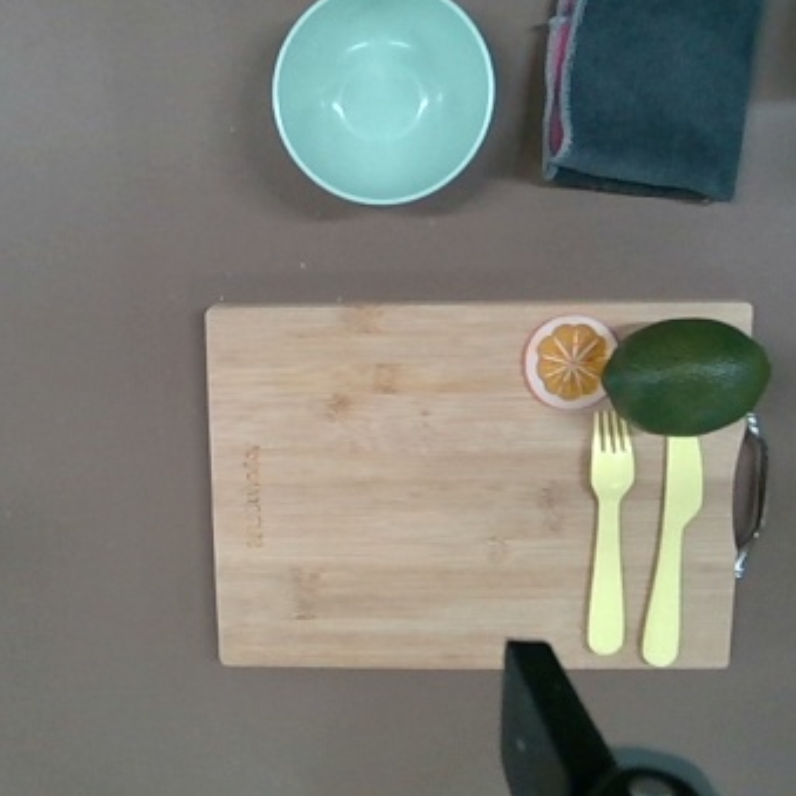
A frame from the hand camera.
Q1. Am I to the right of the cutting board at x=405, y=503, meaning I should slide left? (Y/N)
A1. N

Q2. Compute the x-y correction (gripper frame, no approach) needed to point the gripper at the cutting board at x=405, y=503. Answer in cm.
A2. 7.8 to the right, 9.6 down

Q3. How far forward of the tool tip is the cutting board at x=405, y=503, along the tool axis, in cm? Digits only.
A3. 40.0

